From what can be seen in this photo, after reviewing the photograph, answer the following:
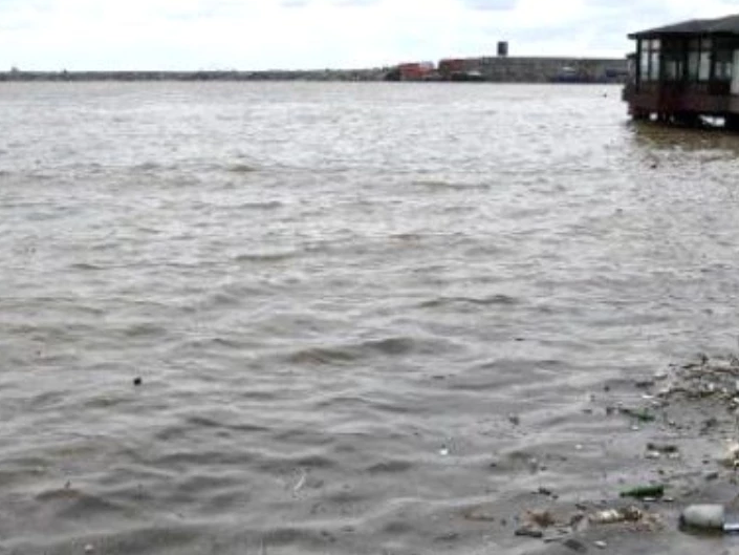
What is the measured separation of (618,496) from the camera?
8.18 m

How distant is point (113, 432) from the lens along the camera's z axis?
33.1 feet

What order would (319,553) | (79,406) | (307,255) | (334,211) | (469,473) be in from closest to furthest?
(319,553) < (469,473) < (79,406) < (307,255) < (334,211)

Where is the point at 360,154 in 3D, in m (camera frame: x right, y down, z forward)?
(-0.41, -5.51, 48.50)

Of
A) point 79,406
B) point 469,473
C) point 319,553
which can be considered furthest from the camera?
point 79,406

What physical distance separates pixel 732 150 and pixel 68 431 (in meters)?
41.5

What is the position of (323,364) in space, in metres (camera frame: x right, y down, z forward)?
(-0.53, 1.01, 12.50)

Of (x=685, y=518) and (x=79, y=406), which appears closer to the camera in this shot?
(x=685, y=518)

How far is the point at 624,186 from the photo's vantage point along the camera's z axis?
33121 millimetres

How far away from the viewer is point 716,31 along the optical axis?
57322 millimetres

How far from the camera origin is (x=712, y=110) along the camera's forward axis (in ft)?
193

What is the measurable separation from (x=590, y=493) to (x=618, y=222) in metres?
17.1

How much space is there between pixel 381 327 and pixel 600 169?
88.4 feet

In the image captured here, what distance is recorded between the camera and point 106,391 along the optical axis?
1146cm

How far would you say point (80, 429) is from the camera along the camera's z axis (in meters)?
10.2

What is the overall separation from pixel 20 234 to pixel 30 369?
11870 mm

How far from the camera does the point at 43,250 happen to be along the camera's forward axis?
70.3 feet

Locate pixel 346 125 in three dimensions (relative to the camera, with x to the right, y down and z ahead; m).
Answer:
(-1.66, -11.18, 79.46)

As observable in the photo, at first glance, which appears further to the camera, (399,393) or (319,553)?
(399,393)

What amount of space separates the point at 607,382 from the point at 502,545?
14.0ft

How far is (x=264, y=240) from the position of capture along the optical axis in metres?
22.5

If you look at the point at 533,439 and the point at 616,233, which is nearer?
the point at 533,439

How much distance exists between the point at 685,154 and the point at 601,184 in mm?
12405
